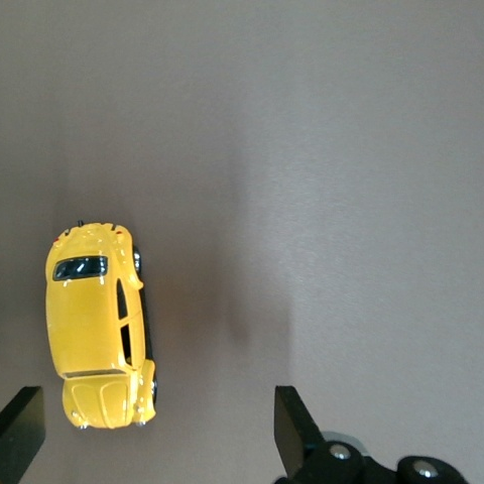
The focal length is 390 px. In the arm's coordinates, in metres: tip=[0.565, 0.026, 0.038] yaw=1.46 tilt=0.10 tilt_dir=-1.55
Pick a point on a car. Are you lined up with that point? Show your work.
Car: pixel (95, 297)
Where the gripper would land: (175, 351)
Error right in the image ≈ -0.030 m
Error up in the image ≈ 0.038 m
Image right, in the arm's axes = (cos(yaw), sin(yaw)) = (cos(1.46), sin(1.46)) = (0.111, 0.994)
Image up, in the arm's axes = (-sin(yaw), cos(yaw)) = (-0.994, 0.111)
Move = error right × image right + error up × image up = -0.030 × (0.111, 0.994) + 0.038 × (-0.994, 0.111) = (-0.041, -0.026) m
Target = tip + move = (0.565, 0.026) + (-0.041, -0.026) = (0.524, 0.000) m
Length of the move = √((-0.041)² + (-0.026)²) = 0.049 m
Lined up (within 0.02 m)? 0.049 ≥ 0.02, so no
